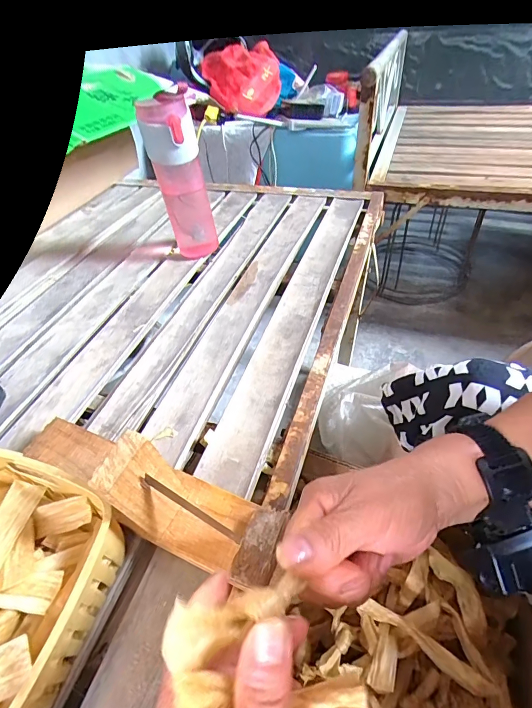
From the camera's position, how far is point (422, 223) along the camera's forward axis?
1.48 m

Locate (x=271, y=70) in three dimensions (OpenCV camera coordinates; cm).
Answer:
(1.5, -81.6, 110.5)

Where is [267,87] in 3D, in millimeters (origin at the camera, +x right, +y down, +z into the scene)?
(5, -772, 1114)

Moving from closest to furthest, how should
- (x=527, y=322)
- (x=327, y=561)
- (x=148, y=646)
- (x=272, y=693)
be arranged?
(x=272, y=693), (x=327, y=561), (x=148, y=646), (x=527, y=322)

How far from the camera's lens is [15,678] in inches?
9.08

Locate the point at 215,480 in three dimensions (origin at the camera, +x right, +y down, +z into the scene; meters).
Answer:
(-0.048, 0.120, 0.365)

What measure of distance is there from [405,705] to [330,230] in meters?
0.62

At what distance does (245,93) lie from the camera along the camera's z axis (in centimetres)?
111.9

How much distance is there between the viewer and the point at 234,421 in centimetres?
40.4

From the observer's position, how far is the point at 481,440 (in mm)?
260

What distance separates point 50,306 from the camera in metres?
0.58

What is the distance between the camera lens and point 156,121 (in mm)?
492

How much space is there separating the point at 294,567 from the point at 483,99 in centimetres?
169.1

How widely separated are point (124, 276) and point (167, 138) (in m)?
0.22

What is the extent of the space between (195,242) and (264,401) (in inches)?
12.53

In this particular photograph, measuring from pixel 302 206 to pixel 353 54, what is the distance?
0.80 metres

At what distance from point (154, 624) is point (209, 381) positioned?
9.11 inches

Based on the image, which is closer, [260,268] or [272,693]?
[272,693]

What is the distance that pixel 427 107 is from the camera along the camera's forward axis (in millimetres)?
1409

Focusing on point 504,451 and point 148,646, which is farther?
point 148,646

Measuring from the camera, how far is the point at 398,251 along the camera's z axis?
1.32 meters

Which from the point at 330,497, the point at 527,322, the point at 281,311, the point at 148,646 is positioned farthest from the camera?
the point at 527,322

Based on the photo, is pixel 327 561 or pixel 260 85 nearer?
pixel 327 561
